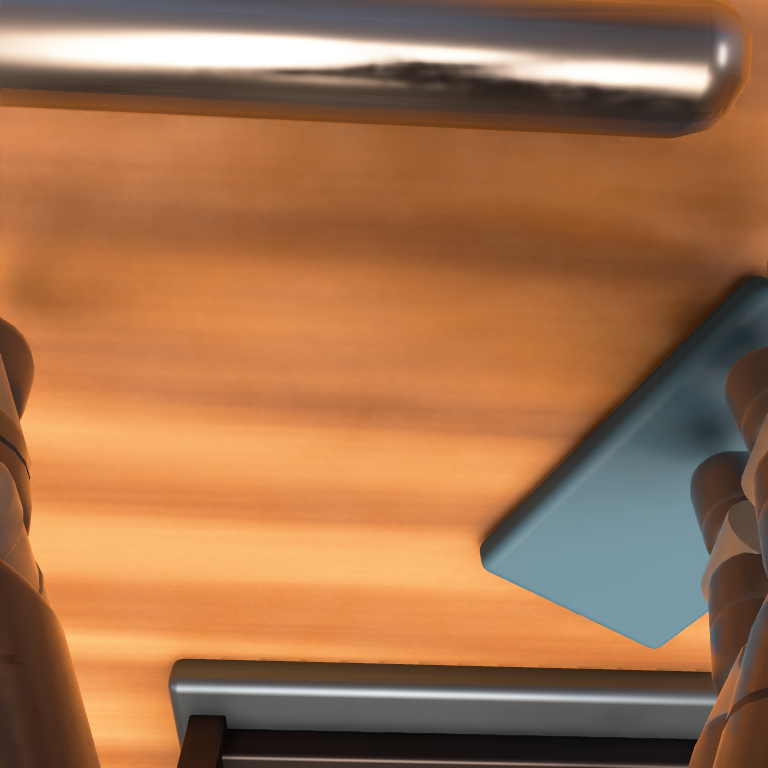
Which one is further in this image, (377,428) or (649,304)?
(377,428)

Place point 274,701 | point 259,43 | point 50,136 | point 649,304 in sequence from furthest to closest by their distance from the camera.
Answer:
point 274,701, point 649,304, point 50,136, point 259,43

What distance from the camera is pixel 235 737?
263 millimetres

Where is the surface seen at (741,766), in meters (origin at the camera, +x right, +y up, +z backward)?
(0.040, -0.042, -0.076)

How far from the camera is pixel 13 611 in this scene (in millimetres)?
84

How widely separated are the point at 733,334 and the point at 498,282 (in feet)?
0.201

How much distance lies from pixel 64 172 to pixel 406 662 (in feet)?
0.676

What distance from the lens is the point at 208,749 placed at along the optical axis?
251mm

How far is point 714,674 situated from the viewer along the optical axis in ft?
0.427

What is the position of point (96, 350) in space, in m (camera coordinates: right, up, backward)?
(-0.080, 0.009, -0.191)

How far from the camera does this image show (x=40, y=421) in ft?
0.669

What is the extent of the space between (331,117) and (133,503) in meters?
0.143

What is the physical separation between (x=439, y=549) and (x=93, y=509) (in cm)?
11.4

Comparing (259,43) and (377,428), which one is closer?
(259,43)

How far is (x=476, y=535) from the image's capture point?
0.230 m

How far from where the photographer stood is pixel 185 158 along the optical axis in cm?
16.3

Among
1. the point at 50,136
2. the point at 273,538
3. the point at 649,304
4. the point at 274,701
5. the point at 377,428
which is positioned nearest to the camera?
the point at 50,136

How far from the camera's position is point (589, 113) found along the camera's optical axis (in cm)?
13.4

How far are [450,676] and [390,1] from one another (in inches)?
8.98

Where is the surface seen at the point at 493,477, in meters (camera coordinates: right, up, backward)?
(0.034, -0.029, -0.216)

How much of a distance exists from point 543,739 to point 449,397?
6.20 inches

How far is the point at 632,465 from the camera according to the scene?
199mm

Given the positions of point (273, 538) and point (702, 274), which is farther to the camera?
point (273, 538)
